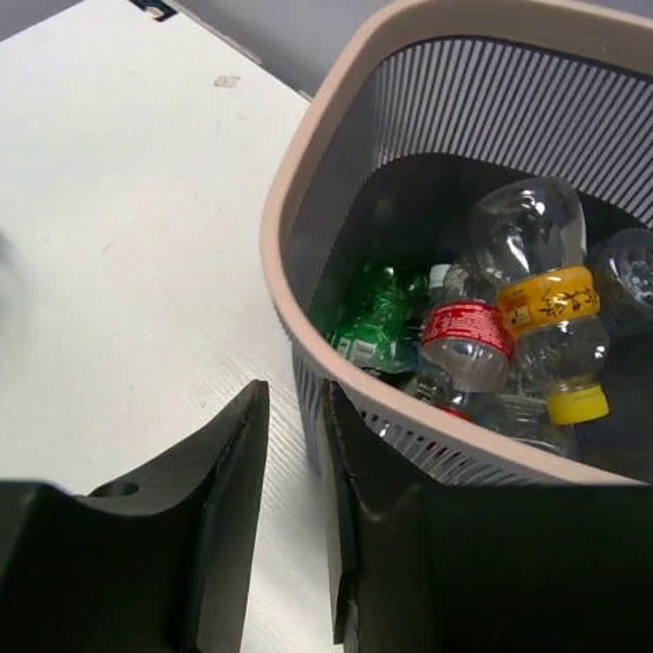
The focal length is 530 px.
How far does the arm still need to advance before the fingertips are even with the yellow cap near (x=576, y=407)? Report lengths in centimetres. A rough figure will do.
8 centimetres
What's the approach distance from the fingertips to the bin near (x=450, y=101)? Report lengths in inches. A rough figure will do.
9 inches
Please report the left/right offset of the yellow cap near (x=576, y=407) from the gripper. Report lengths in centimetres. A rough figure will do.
right 15 centimetres
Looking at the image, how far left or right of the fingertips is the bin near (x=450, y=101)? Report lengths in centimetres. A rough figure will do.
right 9 centimetres
